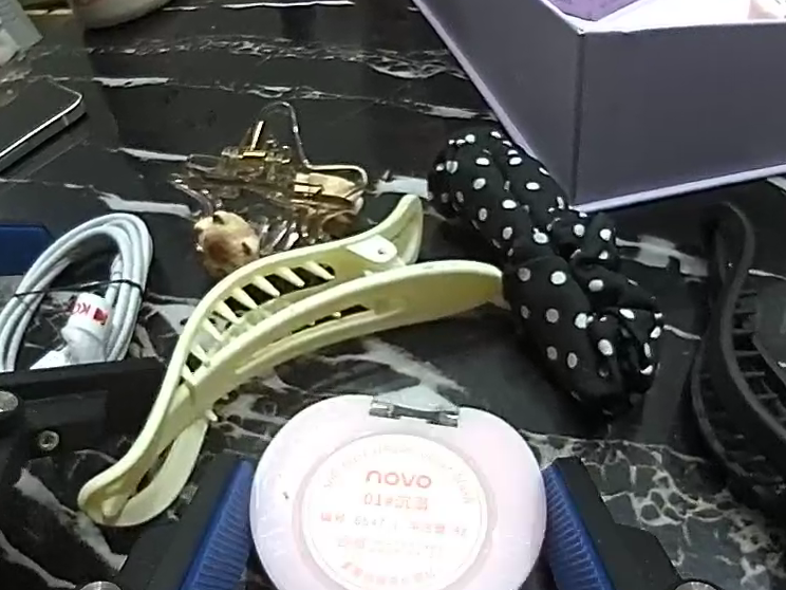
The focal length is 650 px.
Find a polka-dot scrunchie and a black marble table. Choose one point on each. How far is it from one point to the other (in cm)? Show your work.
Polka-dot scrunchie: pixel (550, 273), depth ≈ 14.0 cm
Black marble table: pixel (783, 252), depth ≈ 16.8 cm
Gap in the image plane ≈ 8.1 cm
Depth gap = 16.8 - 14.0 = 2.8 cm
Distance = sqrt(gap in the image plane^2 + depth gap^2) = sqrt(8.1^2 + 2.8^2) = 8.6 cm
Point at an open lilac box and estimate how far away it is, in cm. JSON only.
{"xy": [709, 51], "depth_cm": 15.5}
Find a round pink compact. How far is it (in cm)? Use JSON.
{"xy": [397, 516], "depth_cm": 11.3}
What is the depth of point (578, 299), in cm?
13.6
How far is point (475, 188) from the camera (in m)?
0.163
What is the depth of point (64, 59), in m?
0.348
